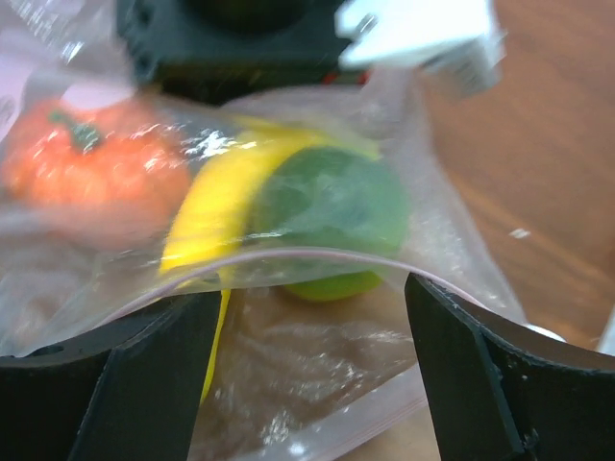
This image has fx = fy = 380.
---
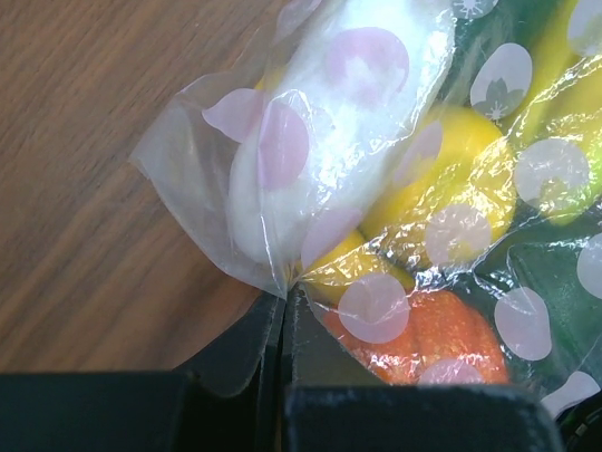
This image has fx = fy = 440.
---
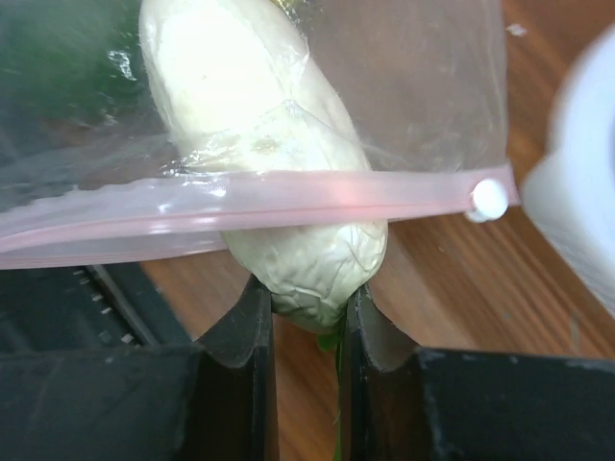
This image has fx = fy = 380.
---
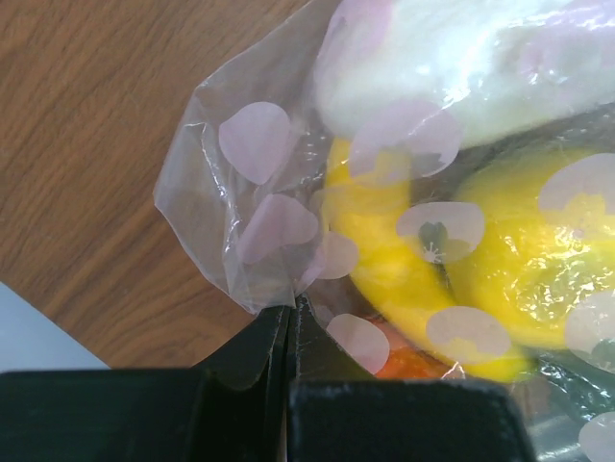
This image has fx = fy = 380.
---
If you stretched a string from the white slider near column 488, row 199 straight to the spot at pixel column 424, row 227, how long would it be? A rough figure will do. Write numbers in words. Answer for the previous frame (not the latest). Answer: Four centimetres.
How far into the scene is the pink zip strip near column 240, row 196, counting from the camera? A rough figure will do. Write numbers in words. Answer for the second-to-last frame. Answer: Ten centimetres.
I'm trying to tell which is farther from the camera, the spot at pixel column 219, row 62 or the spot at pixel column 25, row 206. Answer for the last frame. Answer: The spot at pixel column 25, row 206.
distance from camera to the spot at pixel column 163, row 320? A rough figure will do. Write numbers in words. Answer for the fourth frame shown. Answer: Twenty-three centimetres.
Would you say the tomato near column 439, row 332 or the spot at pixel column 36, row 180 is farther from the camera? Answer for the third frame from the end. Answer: The spot at pixel column 36, row 180.
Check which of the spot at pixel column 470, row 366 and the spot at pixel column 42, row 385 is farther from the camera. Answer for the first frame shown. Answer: The spot at pixel column 470, row 366.
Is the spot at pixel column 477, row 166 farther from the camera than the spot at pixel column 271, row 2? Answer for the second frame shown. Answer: Nope.
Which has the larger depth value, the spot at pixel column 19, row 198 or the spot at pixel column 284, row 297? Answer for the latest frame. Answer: The spot at pixel column 19, row 198.
